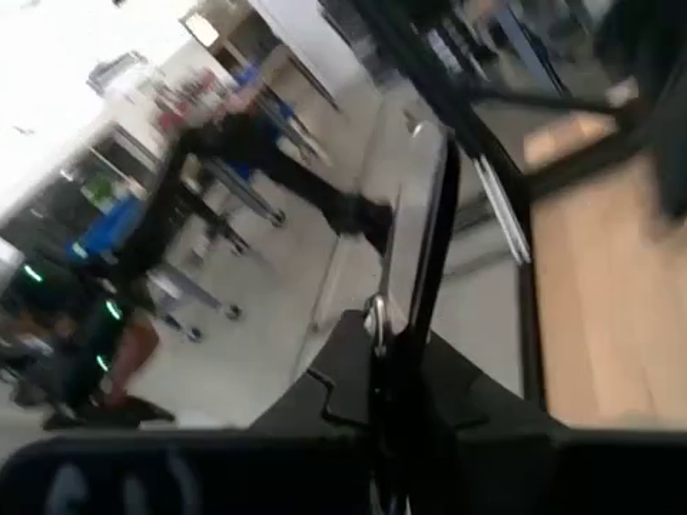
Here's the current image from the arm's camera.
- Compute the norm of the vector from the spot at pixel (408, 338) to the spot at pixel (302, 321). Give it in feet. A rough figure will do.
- Roughly 9 feet
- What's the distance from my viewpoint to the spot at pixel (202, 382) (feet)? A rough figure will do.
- Roughly 11 feet
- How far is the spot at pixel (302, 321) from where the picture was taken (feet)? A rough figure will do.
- Roughly 9 feet
